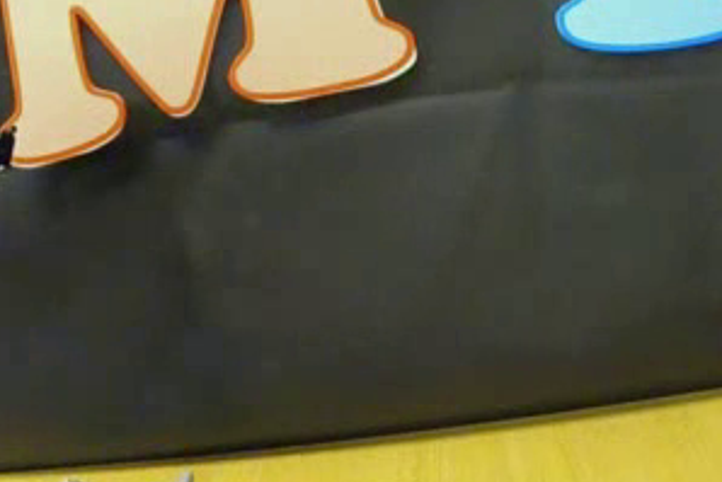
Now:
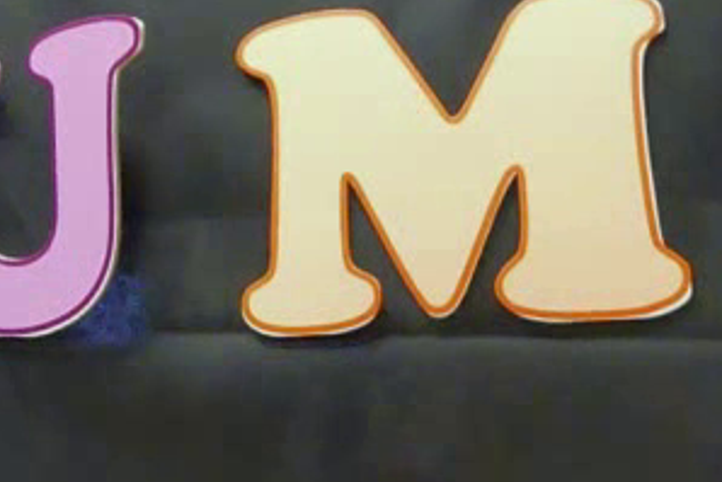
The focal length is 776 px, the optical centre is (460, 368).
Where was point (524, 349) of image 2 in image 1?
[272, 136]
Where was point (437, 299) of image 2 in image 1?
[176, 100]
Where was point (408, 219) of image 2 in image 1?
[137, 34]
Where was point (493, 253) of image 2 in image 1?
[222, 50]
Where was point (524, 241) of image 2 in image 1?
[250, 34]
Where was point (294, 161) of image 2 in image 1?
[23, 5]
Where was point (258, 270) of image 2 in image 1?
[7, 109]
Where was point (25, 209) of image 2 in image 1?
out of view
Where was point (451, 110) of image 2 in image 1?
out of view
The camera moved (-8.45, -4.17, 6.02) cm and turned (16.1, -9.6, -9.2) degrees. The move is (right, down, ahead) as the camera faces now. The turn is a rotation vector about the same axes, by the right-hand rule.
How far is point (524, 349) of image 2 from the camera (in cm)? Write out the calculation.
Match in image 1: (272, 136)
Lens distortion: too large to triangulate
Estimated depth ≈ 60.5 cm
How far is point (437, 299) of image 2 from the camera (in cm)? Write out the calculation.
Match in image 1: (176, 100)
Lens distortion: too large to triangulate
Estimated depth ≈ 61.0 cm
